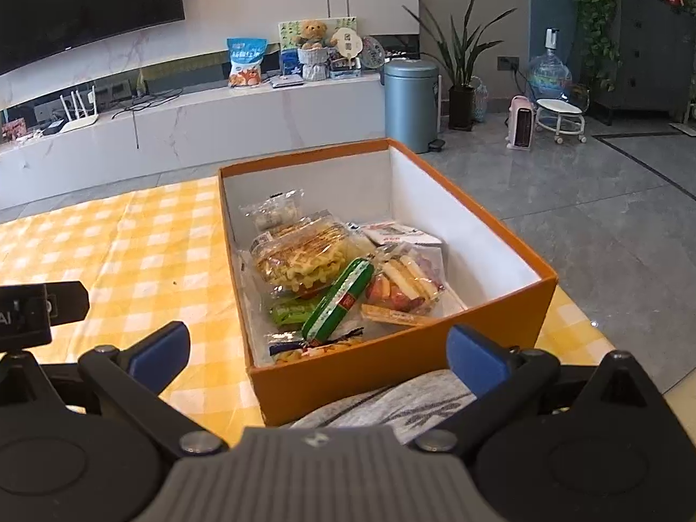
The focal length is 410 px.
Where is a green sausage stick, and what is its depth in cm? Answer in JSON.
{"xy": [340, 298], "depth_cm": 32.2}
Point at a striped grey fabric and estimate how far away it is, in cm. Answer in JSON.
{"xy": [401, 405], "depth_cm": 18.4}
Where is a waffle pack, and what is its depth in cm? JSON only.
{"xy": [305, 263], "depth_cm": 34.4}
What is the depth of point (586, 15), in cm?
179.5
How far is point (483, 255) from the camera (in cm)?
32.9
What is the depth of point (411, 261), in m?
0.355
